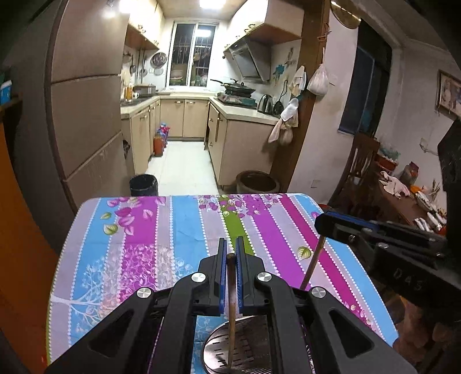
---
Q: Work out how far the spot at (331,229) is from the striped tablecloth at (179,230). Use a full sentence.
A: The Euclidean distance from the spot at (331,229) to the striped tablecloth at (179,230) measures 0.352 m.
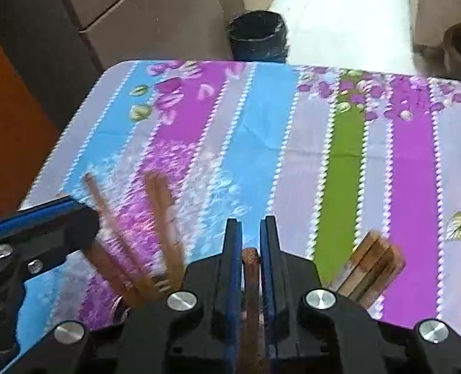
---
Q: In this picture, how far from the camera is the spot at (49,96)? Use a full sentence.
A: The spot at (49,96) lies at roughly 1.013 m from the camera.
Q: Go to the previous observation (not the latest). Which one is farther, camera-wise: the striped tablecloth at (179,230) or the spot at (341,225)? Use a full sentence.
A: Of the striped tablecloth at (179,230) and the spot at (341,225), the one farther from the camera is the striped tablecloth at (179,230).
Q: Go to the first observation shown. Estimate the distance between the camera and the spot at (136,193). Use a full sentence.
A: The spot at (136,193) lies at roughly 1.247 m from the camera.
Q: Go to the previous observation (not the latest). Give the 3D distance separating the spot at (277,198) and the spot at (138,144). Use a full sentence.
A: The spot at (277,198) and the spot at (138,144) sit about 1.496 m from each other.
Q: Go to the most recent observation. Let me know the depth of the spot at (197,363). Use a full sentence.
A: The distance from the camera to the spot at (197,363) is 0.070 m.
